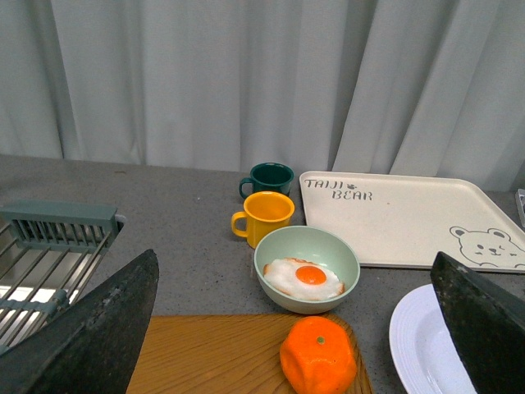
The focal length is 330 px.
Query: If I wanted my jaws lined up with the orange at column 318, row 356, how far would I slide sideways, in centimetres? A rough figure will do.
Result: 4 cm right.
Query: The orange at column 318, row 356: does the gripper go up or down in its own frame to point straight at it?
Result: Down.
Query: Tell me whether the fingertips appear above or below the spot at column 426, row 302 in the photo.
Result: Above.
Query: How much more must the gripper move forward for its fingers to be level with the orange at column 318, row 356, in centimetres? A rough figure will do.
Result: ~11 cm.
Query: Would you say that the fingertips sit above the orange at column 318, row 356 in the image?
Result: Yes.
